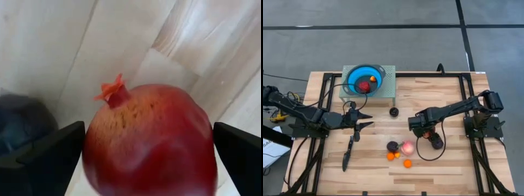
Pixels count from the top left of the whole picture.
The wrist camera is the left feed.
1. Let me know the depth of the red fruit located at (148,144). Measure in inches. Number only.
3.0
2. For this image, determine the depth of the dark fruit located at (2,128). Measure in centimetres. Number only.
10.2
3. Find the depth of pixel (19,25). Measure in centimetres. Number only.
11.6
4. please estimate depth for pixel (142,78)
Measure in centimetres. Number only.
12.8
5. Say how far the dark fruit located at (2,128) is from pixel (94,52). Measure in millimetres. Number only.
71
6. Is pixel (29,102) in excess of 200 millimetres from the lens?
no
